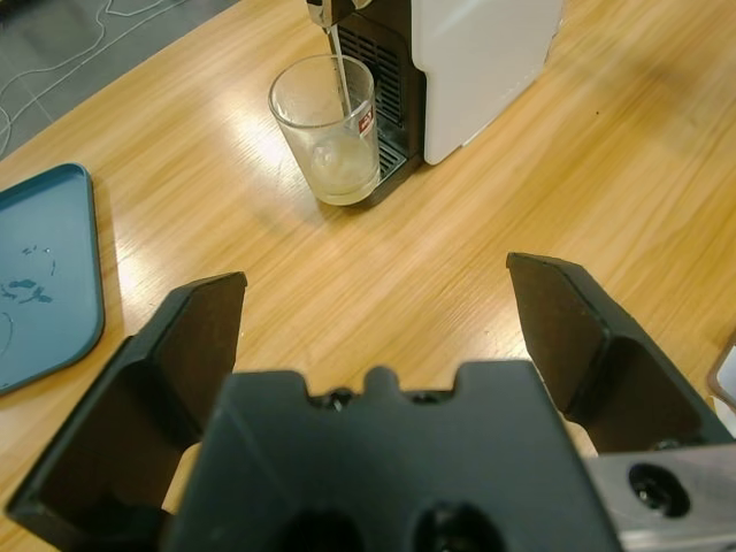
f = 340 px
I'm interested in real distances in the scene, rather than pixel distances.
The segment joining pixel 154,39 and pixel 182,234 has a length of 215 cm.
Between pixel 182,234 and the coffee at 342,161, the greater distance from the camera belongs to pixel 182,234.
The camera is separated from pixel 194,179 by 36 cm.
Depth-wise, of pixel 152,96 and pixel 166,336, the nearer is pixel 166,336.
